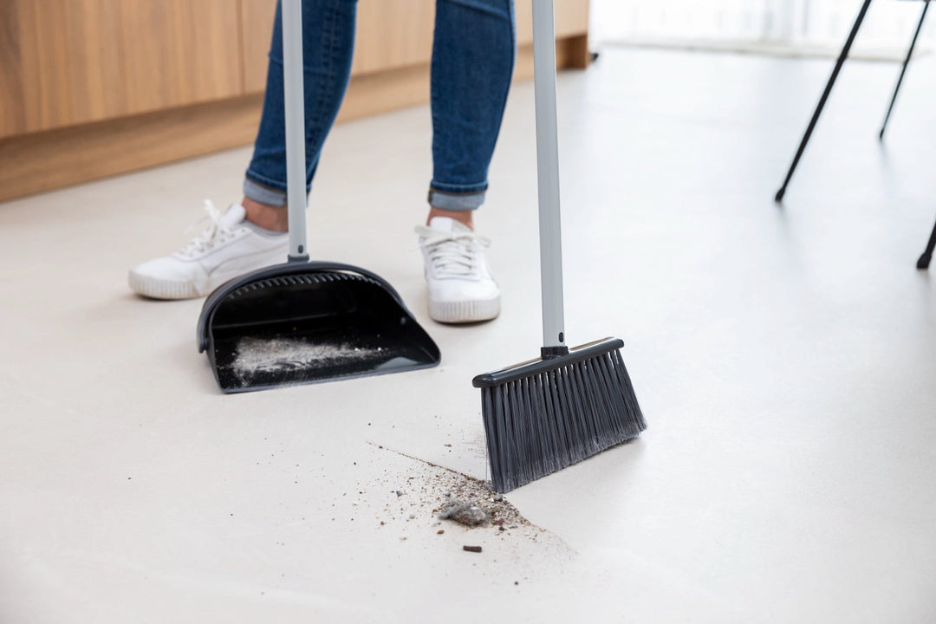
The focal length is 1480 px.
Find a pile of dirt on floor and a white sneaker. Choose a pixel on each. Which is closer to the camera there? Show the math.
Pile of dirt on floor: pixel (475, 503), depth ≈ 169.1 cm
White sneaker: pixel (210, 257), depth ≈ 223.4 cm
Depths: 169.1 < 223.4
Closer to the camera: pile of dirt on floor
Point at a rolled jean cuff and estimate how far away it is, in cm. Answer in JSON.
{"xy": [455, 199], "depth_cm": 223.0}
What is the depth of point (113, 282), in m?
2.293
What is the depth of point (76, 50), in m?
2.718
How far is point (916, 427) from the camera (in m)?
1.869
